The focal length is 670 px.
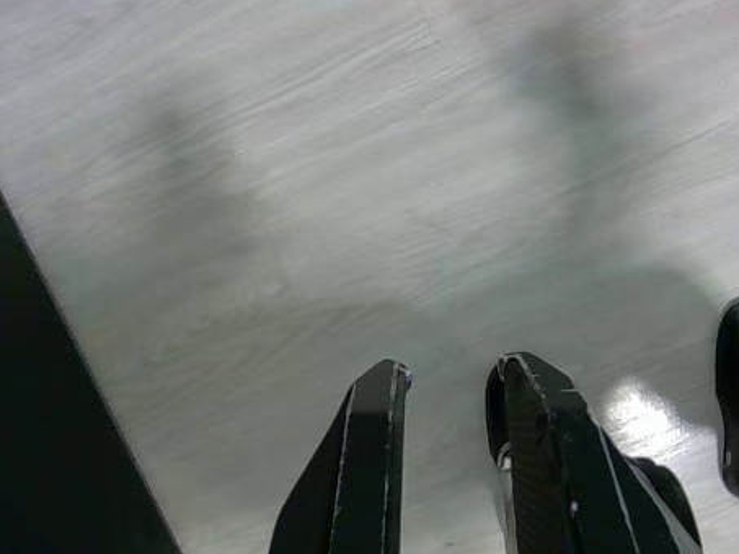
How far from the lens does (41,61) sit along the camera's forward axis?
708mm

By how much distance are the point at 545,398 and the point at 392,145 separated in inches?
23.24

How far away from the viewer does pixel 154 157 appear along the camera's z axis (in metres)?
0.693

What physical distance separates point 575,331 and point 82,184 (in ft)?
1.703

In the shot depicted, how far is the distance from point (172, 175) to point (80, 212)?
104 millimetres

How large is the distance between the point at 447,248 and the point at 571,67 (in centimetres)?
20.9

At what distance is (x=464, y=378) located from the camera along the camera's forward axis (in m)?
0.649

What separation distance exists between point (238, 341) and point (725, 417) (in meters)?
0.483

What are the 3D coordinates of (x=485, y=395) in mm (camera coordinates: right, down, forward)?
(114, 116, 644)

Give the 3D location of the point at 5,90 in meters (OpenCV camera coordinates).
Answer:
(-0.372, -0.191, 0.713)

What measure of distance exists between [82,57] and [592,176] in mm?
526

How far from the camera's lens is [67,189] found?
27.76 inches

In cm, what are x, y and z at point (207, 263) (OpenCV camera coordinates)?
(-16.2, -1.4, 68.6)

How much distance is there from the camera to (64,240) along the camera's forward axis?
0.705 meters

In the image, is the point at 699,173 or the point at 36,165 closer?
the point at 699,173

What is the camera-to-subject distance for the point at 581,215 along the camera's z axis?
0.634m

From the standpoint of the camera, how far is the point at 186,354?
2.261 ft

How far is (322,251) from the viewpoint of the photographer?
66.9 centimetres

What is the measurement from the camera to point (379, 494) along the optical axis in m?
0.073

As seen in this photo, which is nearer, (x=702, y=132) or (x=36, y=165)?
(x=702, y=132)
